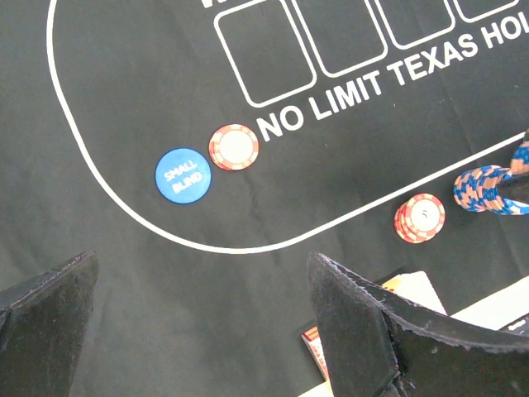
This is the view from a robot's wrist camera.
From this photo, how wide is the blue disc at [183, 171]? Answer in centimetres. My estimate is 4.8 cm.
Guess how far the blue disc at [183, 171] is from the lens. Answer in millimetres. Depth: 312 mm.
